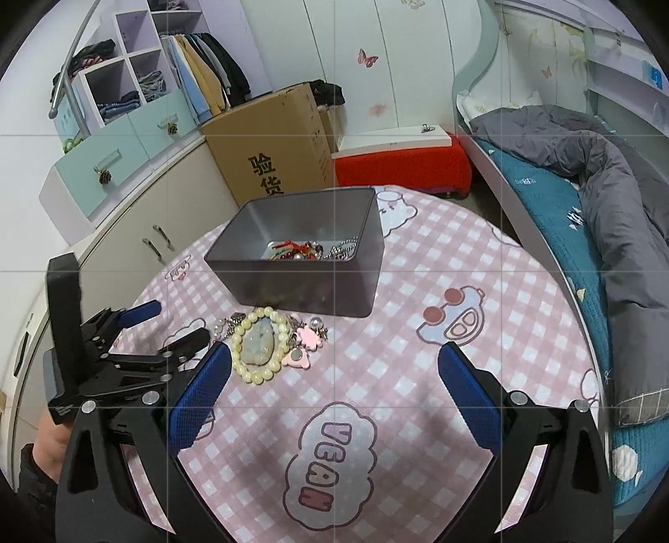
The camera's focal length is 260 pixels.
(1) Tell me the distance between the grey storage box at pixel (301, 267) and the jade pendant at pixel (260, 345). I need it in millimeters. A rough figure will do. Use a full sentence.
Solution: The real-world distance between the grey storage box at pixel (301, 267) and the jade pendant at pixel (260, 345) is approximately 82 mm.
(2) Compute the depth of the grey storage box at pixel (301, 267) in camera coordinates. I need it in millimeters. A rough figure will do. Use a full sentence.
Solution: The grey storage box at pixel (301, 267) is at a depth of 182 mm.
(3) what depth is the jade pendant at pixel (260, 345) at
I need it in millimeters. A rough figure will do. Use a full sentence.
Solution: The depth of the jade pendant at pixel (260, 345) is 209 mm.
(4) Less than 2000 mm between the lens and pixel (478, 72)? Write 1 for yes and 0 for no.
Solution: 1
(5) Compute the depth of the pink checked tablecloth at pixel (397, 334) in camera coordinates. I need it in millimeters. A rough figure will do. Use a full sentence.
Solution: Looking through the camera, the pink checked tablecloth at pixel (397, 334) is about 192 mm away.
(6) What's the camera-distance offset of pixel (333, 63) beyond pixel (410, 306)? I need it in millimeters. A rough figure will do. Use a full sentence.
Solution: Seen from the camera, pixel (333, 63) lies further off than pixel (410, 306) by about 955 mm.
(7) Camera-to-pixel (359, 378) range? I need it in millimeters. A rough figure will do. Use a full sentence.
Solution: From where the picture was taken, pixel (359, 378) is about 176 mm away.
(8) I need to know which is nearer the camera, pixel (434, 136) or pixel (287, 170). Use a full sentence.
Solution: The nearer to the camera, of pixel (434, 136) and pixel (287, 170), is pixel (287, 170).
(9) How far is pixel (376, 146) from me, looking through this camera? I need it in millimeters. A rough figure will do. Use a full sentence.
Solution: The distance between the camera and pixel (376, 146) comes out to 1282 mm.
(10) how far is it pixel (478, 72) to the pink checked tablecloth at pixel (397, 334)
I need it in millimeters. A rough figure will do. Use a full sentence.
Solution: Taking depth into account, pixel (478, 72) and the pink checked tablecloth at pixel (397, 334) are 1690 mm apart.
